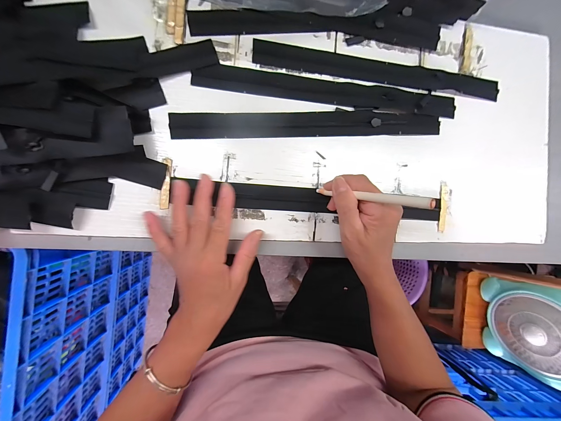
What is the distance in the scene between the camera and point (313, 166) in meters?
0.31

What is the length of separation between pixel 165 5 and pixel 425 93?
1.134ft

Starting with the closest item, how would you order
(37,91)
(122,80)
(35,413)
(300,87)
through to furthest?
(37,91)
(122,80)
(300,87)
(35,413)

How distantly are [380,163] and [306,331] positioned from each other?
14.07 inches

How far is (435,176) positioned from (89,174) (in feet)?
1.41

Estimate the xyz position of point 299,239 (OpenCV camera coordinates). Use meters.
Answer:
(0.024, 0.037, 0.306)

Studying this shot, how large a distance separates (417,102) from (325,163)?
0.15 m

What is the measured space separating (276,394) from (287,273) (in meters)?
0.79

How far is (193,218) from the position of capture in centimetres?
25.7

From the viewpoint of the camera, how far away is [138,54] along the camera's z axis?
27.2 cm

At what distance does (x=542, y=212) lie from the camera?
0.36 m

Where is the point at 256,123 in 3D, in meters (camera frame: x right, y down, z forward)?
(-0.030, -0.109, 0.300)

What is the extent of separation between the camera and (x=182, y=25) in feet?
0.92

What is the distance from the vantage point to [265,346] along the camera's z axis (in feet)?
1.17

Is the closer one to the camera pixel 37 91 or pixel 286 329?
pixel 37 91

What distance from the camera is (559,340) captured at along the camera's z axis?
0.55 meters

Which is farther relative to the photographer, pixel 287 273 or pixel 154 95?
pixel 287 273

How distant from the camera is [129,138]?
0.24 m

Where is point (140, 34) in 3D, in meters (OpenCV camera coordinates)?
(-0.161, -0.202, 0.275)

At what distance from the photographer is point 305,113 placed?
0.996ft

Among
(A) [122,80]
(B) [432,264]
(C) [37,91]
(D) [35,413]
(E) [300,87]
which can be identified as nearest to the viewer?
(C) [37,91]

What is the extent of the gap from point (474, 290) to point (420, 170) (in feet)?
1.99

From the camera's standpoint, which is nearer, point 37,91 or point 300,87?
point 37,91
